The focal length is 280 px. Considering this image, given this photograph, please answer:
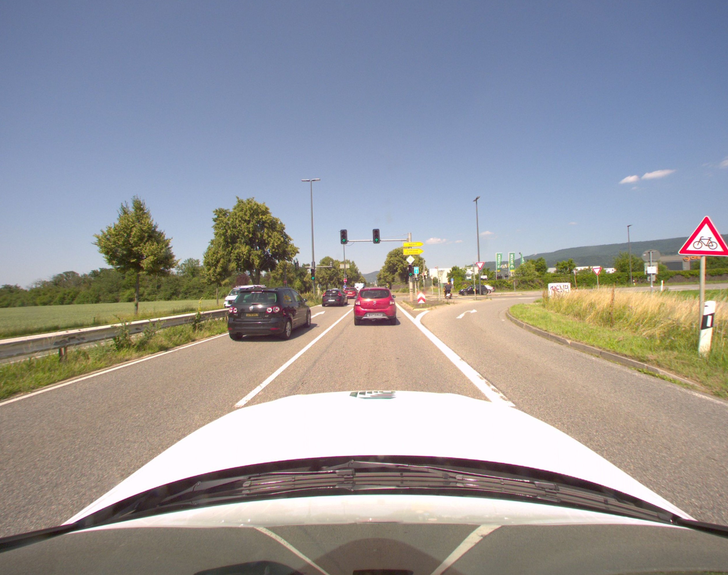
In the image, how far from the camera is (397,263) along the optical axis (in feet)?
258

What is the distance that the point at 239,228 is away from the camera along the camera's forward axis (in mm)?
43075

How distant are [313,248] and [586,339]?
24179 mm

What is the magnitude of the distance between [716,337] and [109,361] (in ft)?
36.9

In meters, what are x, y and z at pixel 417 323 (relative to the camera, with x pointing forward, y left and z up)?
(11.41, -2.18, -1.45)

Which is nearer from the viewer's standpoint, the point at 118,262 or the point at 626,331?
the point at 626,331

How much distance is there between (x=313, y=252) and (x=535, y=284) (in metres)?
42.7

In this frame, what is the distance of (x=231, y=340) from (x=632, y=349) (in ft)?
30.4

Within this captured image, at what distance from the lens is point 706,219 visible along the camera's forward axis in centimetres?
532

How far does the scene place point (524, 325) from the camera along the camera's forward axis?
9829 millimetres

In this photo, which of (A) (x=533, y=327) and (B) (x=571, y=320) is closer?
(A) (x=533, y=327)

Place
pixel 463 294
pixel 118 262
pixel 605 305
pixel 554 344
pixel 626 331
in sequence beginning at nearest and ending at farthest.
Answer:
pixel 554 344
pixel 626 331
pixel 605 305
pixel 118 262
pixel 463 294

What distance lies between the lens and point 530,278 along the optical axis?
166 ft

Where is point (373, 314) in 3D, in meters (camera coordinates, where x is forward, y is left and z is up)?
(10.82, -0.38, -1.02)

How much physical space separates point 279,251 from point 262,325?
41.0 m

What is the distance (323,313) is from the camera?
16650mm

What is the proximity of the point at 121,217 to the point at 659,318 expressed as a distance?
33.8 m

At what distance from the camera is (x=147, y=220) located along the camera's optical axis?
79.3 ft

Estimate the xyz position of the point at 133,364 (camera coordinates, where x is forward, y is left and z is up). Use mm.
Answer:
(5872, 4715, -1559)

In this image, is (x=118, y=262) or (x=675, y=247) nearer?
(x=675, y=247)

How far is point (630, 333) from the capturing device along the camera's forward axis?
7.45 m

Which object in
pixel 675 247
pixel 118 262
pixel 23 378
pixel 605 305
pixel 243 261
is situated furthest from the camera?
pixel 243 261

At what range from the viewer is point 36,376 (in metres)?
4.69
